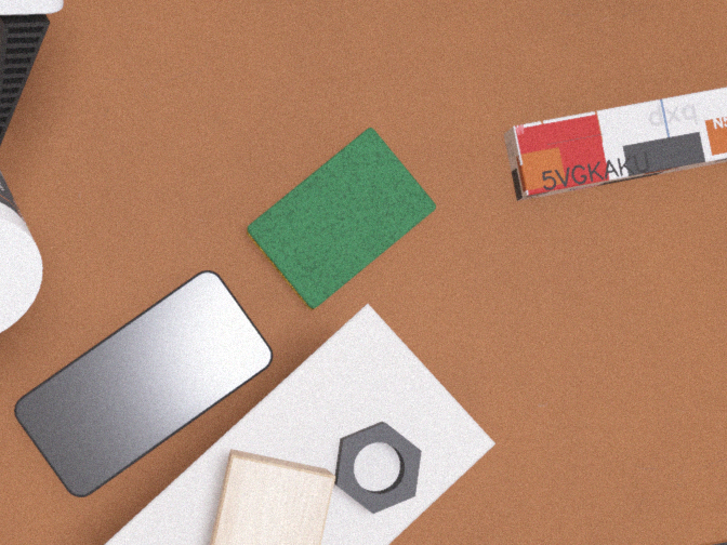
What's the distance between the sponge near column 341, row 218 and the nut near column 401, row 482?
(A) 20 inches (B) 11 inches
B

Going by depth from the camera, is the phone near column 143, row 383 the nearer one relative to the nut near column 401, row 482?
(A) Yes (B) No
B

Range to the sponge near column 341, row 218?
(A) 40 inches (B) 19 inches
A

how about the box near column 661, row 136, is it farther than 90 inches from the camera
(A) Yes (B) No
B

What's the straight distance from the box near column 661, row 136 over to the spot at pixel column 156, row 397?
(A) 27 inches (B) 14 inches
B

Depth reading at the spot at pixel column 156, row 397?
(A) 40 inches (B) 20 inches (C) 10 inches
A

